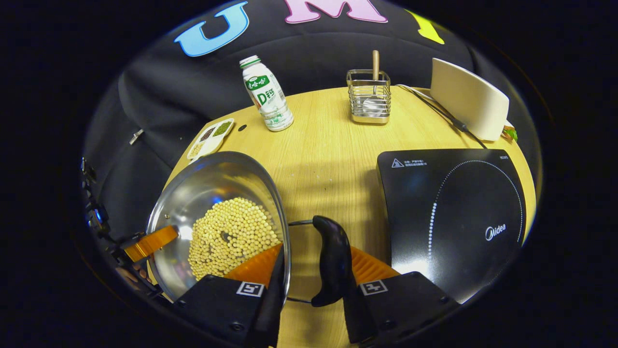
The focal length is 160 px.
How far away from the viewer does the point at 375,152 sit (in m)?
0.223

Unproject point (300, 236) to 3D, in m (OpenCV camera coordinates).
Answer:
(-0.010, 0.080, 0.175)

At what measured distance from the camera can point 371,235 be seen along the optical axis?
155 millimetres

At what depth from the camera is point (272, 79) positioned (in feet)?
0.771

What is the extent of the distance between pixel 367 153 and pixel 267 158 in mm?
176

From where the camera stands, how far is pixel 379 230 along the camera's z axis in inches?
6.09

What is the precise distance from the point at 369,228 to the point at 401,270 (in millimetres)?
76

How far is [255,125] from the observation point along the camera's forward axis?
376mm

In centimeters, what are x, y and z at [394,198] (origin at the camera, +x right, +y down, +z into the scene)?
(7.8, 2.1, 12.5)

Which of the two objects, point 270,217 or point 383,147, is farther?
point 383,147

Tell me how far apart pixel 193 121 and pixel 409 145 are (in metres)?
0.776

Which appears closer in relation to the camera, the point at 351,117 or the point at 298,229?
the point at 298,229

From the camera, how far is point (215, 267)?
15.6 centimetres

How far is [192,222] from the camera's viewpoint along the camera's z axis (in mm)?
207

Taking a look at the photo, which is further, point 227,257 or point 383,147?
point 383,147

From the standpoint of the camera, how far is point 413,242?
0.318ft

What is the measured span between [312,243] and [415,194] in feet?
0.418
